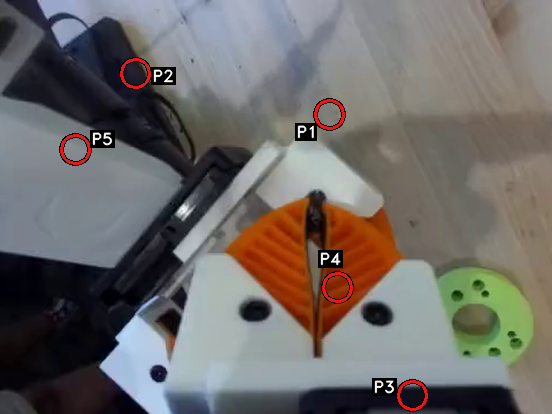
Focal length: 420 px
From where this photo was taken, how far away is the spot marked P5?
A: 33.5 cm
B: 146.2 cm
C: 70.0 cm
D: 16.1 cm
D: 16.1 cm
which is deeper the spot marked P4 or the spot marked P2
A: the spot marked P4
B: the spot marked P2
B: the spot marked P2
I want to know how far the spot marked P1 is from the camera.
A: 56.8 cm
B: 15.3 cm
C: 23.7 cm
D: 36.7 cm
D: 36.7 cm
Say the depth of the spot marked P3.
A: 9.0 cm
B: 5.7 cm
A: 9.0 cm
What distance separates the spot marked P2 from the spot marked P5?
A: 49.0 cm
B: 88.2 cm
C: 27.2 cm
C: 27.2 cm
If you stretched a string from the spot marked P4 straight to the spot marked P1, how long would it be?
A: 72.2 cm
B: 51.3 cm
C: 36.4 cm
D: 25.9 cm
D: 25.9 cm
